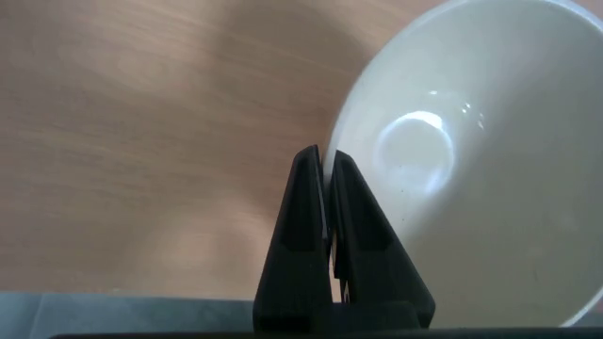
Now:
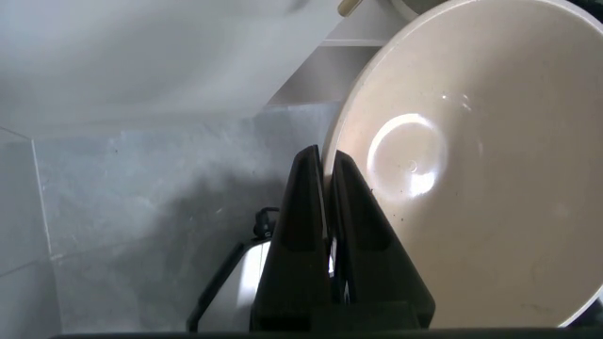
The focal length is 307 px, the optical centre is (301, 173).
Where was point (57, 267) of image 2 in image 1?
out of view
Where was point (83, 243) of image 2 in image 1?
[57, 325]
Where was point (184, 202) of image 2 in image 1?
[156, 307]
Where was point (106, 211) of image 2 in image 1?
[89, 300]
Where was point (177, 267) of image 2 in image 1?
out of view
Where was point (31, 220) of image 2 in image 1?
[25, 298]
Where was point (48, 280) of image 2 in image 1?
out of view
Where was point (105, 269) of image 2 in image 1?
out of view
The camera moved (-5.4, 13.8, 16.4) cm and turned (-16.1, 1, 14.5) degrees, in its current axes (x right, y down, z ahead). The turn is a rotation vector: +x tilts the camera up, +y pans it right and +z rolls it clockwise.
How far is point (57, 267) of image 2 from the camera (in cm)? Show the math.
Same point in image 1: out of view, so can't triangulate
Depth ~ 60.5 cm
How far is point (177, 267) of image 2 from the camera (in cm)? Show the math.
Same point in image 1: out of view, so can't triangulate
Depth ~ 68.9 cm
